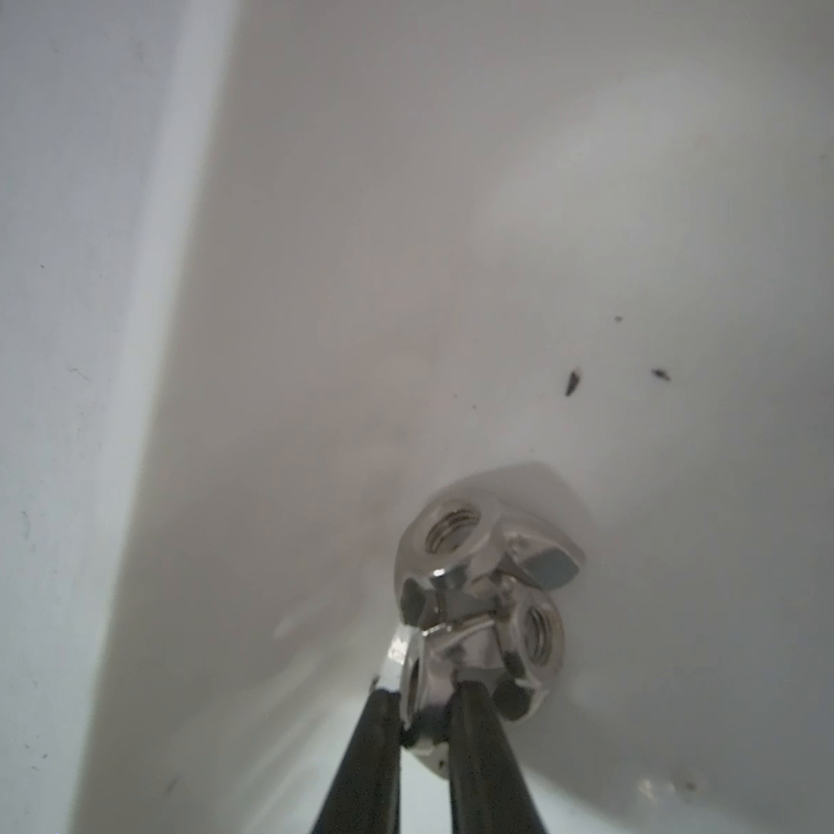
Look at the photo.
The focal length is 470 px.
[request] To point the jaws dead-on at the wing nut near (x=477, y=643), how much should they move horizontally and vertically in the gripper's own frame?
[reply] 1.6cm to the right, then 0.8cm up
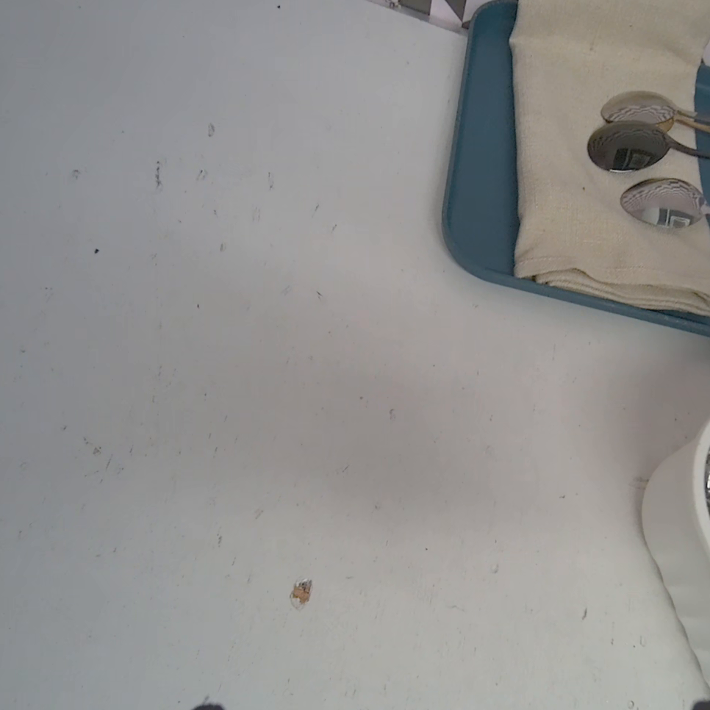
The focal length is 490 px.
[request] To point the jaws dead-on at the folded beige cloth near (x=588, y=192), how much should they move horizontally and vertically in the gripper's own frame?
[reply] 11.2cm to the right, then 6.7cm up
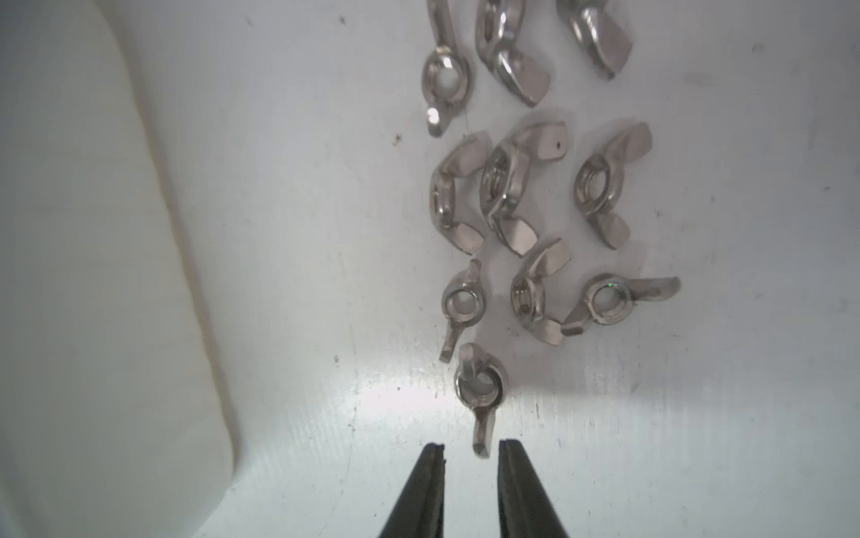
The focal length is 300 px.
[request] To point the jaws dead-on at the wing nut near (x=480, y=388), how much should they move horizontally and vertically in the gripper's own frame?
[reply] 1.0cm to the right, then 0.3cm up
